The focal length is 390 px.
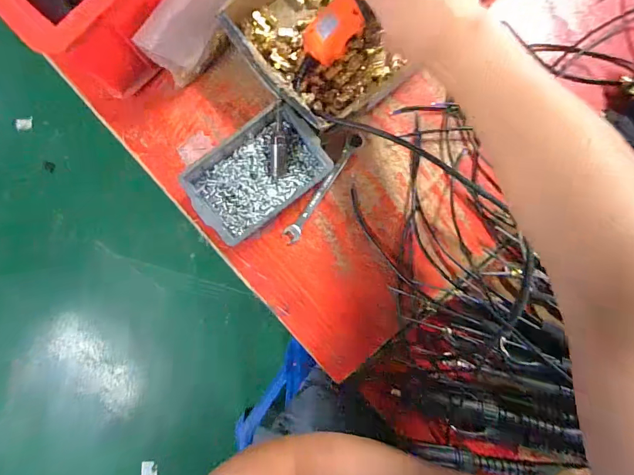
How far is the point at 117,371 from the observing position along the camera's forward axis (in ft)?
4.125

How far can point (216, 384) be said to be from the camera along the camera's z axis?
131.8 cm

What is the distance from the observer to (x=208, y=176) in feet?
1.437

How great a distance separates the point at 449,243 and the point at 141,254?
3.746 ft

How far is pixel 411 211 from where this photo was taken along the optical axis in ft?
1.545

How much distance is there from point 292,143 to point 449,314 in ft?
0.897

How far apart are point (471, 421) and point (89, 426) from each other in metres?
1.252

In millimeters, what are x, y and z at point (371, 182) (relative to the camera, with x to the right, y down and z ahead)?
(66, -67, 472)

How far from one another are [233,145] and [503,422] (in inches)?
17.53

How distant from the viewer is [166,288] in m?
1.324

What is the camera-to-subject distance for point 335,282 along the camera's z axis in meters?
0.475

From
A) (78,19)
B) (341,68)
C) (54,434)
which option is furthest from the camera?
(54,434)

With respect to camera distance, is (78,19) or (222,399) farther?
(222,399)

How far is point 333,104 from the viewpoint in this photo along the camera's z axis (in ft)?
1.464

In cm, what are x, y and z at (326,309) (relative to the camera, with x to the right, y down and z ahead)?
(1.2, 8.9, 47.6)

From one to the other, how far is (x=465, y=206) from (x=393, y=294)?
0.455 ft

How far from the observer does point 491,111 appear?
30.7cm

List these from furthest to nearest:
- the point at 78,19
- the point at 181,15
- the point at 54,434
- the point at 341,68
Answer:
the point at 54,434, the point at 341,68, the point at 181,15, the point at 78,19

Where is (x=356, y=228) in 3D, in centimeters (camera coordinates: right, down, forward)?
(4.8, -1.0, 47.3)

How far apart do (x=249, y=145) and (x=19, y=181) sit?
58.82 inches

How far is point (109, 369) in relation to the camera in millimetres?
1248

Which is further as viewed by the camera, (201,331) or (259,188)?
(201,331)
